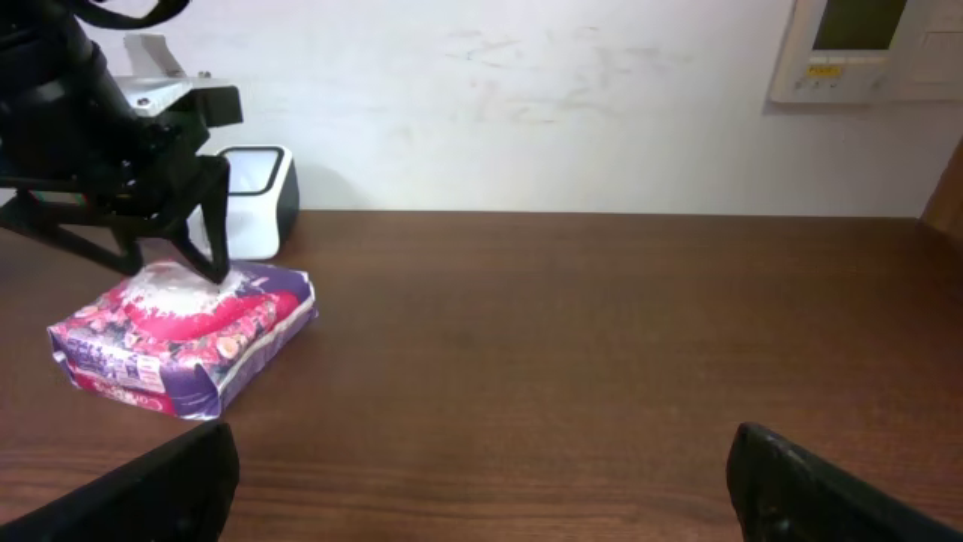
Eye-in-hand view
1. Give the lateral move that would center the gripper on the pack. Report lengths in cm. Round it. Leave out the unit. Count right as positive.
-19
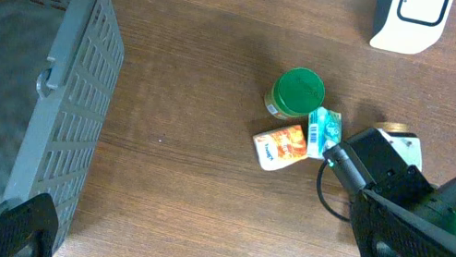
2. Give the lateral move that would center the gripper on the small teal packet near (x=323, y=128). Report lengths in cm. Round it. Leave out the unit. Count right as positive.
18
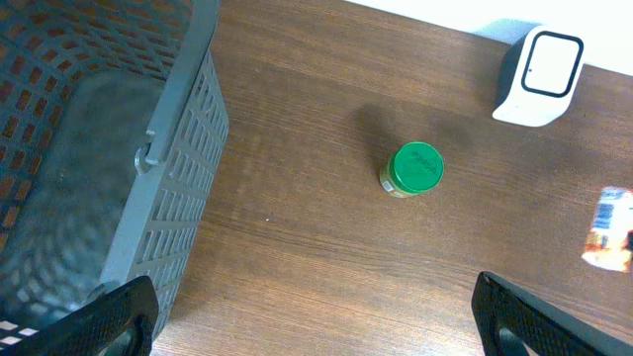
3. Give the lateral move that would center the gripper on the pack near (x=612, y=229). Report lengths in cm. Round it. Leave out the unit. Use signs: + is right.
30
